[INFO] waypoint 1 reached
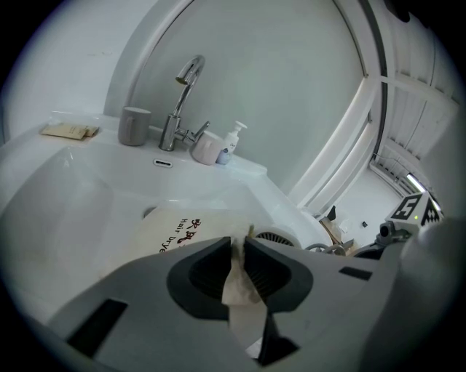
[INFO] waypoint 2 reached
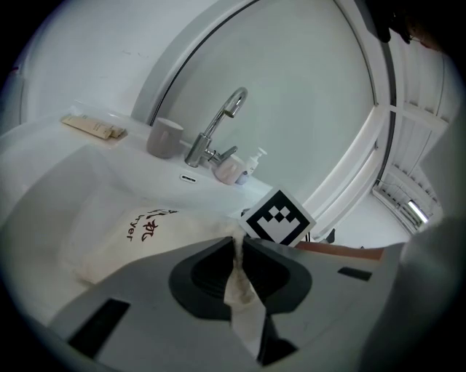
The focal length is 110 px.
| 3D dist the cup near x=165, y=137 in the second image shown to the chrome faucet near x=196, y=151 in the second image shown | 10.2 cm |
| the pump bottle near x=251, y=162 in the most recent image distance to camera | 41.5 cm |
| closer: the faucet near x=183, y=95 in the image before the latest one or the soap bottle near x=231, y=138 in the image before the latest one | The faucet |
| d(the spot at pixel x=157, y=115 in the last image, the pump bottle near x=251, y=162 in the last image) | 45.4 cm |
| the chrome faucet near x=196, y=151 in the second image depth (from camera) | 31.8 cm |
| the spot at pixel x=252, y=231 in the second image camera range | 10.7 cm |
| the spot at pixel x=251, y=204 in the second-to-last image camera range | 38.7 cm |
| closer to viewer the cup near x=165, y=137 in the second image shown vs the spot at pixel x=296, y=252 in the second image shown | The spot at pixel x=296, y=252 in the second image shown |
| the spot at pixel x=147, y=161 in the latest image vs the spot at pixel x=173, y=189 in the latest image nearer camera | The spot at pixel x=147, y=161 in the latest image |
